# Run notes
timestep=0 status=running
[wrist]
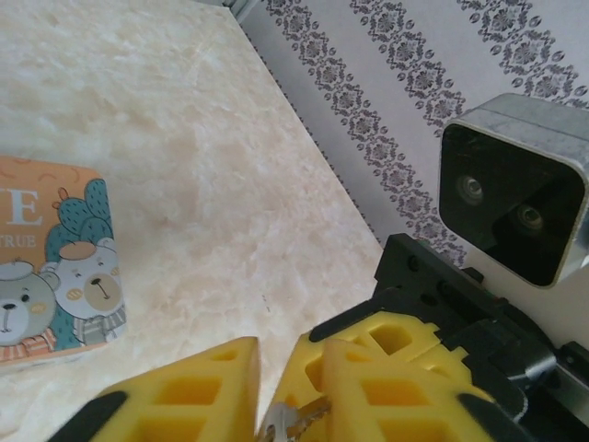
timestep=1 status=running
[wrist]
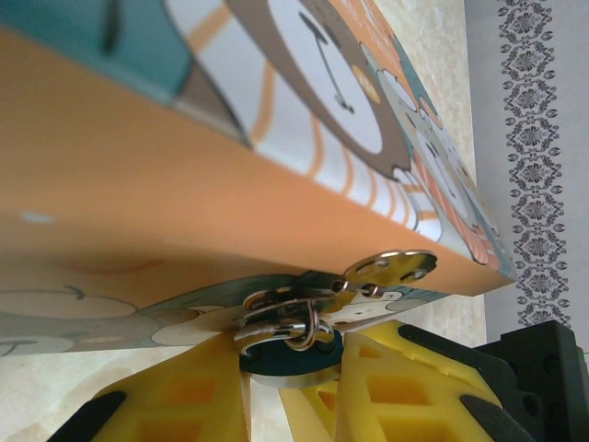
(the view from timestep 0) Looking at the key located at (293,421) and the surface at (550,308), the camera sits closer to the key located at (293,421).
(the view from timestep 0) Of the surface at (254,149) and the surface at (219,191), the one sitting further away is the surface at (254,149).
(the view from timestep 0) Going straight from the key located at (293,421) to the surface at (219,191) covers 15 in.
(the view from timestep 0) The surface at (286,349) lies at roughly 16 in from the camera.
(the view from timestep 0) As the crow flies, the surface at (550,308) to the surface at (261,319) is 13 in.
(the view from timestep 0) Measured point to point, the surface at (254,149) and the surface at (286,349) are 11 in apart.
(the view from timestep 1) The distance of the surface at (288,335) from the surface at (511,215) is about 25 in.
